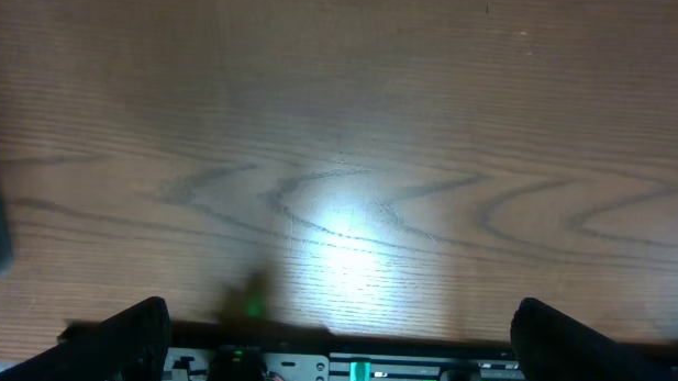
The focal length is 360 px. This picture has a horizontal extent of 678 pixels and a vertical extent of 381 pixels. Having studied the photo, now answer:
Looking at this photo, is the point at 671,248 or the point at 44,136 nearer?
the point at 44,136

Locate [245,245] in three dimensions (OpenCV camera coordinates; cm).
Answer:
(-9.6, 5.7, 36.8)

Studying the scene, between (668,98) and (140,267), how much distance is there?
54.0cm

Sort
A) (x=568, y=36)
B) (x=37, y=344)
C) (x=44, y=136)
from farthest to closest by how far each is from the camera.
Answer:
(x=37, y=344)
(x=44, y=136)
(x=568, y=36)

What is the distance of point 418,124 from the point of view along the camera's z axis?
0.328 meters

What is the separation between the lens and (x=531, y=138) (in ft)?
1.096

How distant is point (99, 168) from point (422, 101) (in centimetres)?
31.1

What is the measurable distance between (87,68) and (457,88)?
326mm

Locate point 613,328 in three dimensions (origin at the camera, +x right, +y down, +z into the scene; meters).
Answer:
(0.319, 0.161, 0.409)

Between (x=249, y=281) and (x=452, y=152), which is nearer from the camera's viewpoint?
(x=452, y=152)

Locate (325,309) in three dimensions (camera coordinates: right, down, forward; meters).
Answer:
(-0.015, 0.132, 0.396)

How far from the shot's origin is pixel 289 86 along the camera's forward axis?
12.42 inches

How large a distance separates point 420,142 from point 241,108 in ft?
0.548

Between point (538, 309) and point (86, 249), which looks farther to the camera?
point (86, 249)

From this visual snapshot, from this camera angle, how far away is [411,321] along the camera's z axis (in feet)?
1.321

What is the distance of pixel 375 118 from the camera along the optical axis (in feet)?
1.069

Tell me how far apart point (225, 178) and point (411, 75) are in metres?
0.197

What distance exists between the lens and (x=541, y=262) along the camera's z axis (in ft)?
1.244

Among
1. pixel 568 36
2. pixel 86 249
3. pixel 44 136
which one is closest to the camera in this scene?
pixel 568 36

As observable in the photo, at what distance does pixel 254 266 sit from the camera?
0.376 metres

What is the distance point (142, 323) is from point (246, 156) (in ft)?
0.866

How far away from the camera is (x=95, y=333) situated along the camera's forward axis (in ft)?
0.234

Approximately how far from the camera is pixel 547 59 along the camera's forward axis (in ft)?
1.019
